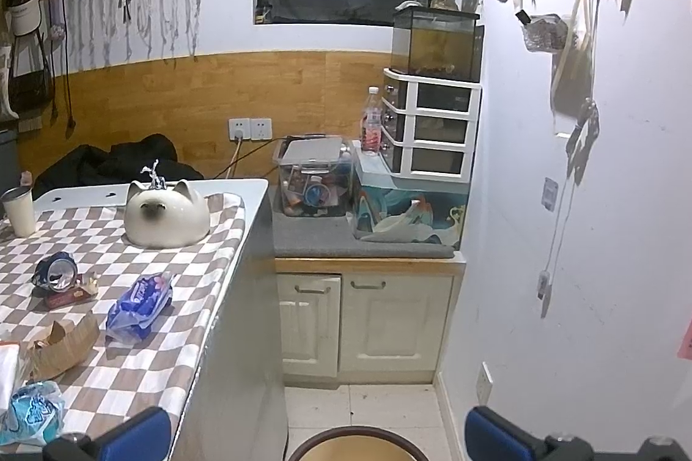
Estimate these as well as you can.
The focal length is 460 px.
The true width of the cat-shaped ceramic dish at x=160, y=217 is 11.1 centimeters.
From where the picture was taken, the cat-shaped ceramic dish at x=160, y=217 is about 79.5 centimeters away.
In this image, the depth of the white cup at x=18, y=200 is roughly 84.3 centimeters.
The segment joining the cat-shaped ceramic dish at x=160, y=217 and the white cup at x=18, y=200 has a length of 39.7 centimeters.
